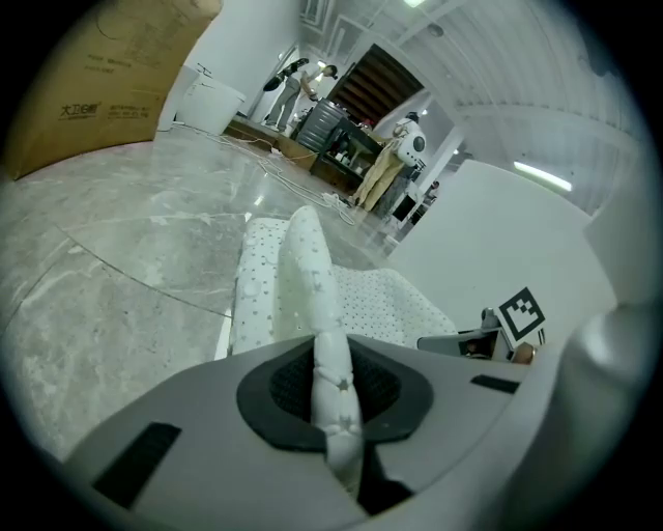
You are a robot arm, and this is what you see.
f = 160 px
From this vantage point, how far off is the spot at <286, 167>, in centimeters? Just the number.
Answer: 124.9
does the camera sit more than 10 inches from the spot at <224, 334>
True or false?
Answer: False.
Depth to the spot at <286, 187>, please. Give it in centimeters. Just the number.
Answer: 69.8
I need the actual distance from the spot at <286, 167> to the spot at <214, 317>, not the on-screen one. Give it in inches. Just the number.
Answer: 56.9
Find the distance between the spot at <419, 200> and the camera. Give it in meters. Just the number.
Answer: 2.363
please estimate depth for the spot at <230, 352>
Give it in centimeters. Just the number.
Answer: 11.9
